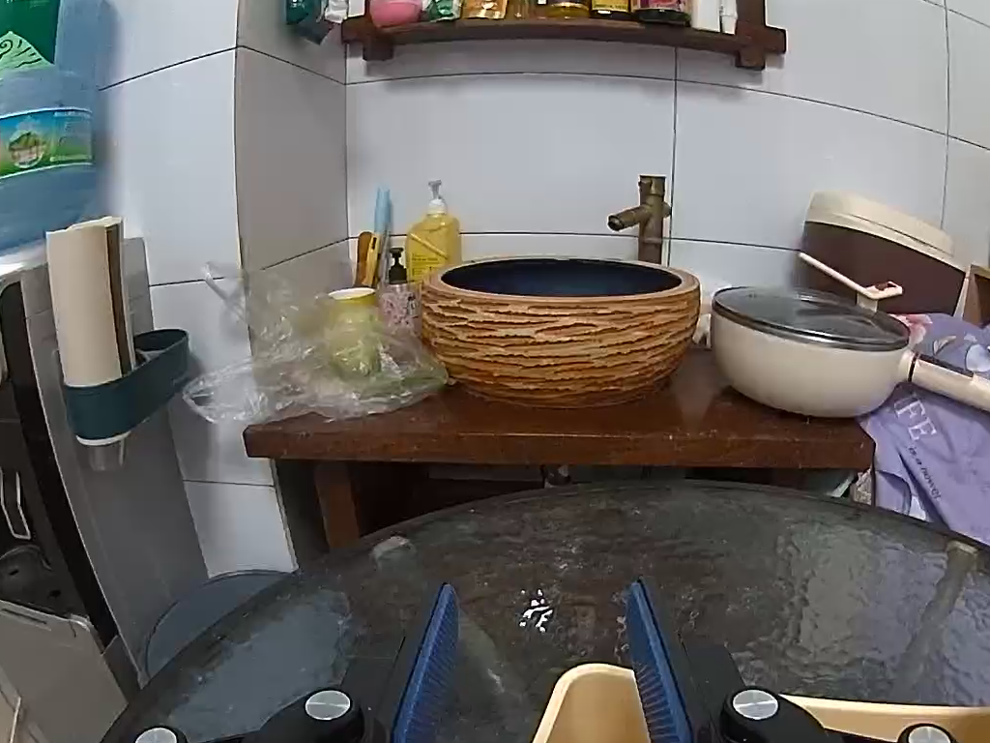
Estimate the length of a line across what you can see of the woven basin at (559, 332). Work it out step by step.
Actual span ≈ 35.1 cm
Edge pixels: (421, 333), (694, 333)
Apparent span = 694 - 421 = 273 px
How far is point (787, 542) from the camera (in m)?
0.476
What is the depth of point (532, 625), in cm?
39.0
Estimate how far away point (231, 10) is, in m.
0.505
